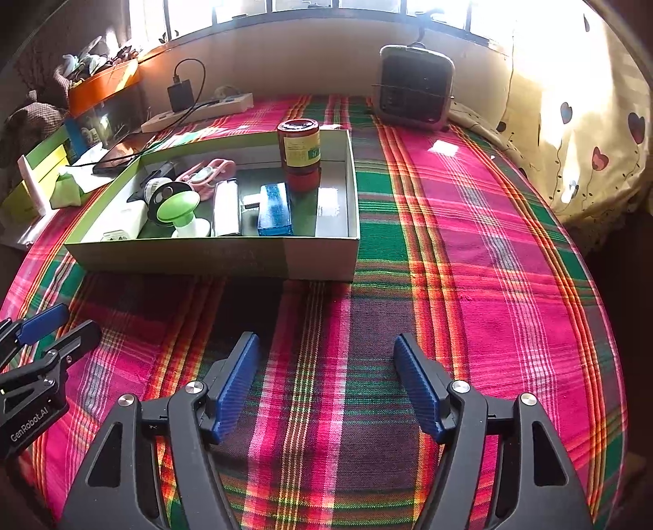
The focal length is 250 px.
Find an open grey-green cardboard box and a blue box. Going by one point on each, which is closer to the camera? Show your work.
Open grey-green cardboard box: at (212, 257), depth ≈ 13.2 cm
Blue box: at (274, 208), depth ≈ 16.3 cm
Comparison: 13.2 < 16.3
Closer: open grey-green cardboard box
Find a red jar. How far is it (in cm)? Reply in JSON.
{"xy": [299, 152], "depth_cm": 16.8}
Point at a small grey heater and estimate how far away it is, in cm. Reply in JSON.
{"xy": [415, 87], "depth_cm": 26.7}
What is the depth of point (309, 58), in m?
0.387
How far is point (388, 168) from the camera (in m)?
0.234
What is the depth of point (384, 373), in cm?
11.4
